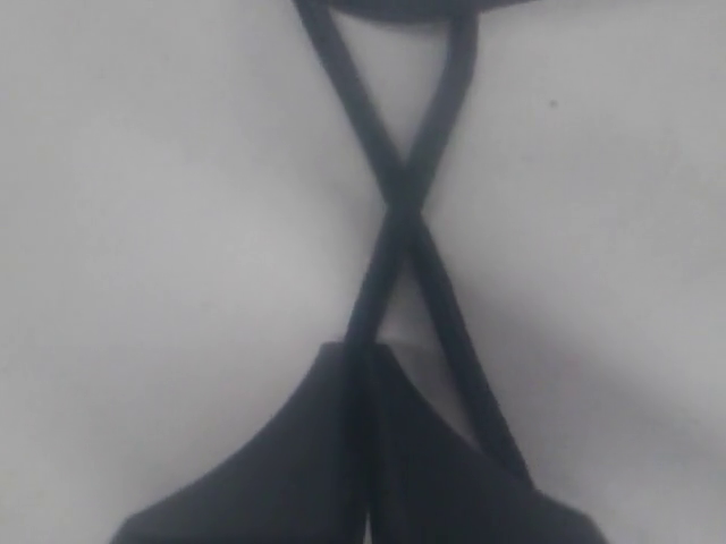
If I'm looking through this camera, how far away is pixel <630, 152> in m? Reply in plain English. It's 0.121 m away.
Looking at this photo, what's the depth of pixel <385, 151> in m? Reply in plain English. 0.126 m from the camera.
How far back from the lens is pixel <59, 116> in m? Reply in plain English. 0.140 m.
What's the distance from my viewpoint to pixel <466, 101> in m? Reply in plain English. I'd estimate 0.127 m.
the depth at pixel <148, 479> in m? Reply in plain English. Pixel <148, 479> sits about 0.131 m away.
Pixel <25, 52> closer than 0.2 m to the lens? yes
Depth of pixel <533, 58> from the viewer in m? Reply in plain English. Depth: 0.125 m.
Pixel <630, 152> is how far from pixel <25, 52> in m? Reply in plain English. Roughly 0.147 m in a straight line.
